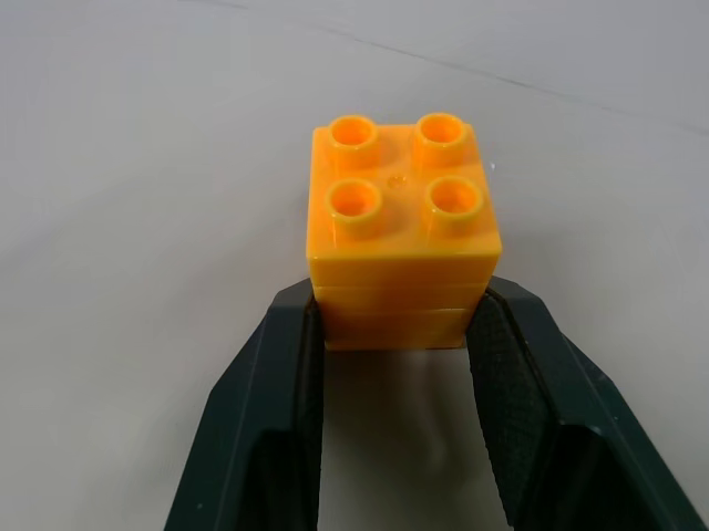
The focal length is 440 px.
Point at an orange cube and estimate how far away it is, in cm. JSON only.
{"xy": [401, 231], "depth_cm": 7.2}
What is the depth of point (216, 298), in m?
0.107
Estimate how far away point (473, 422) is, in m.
0.088
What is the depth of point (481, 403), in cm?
8.8
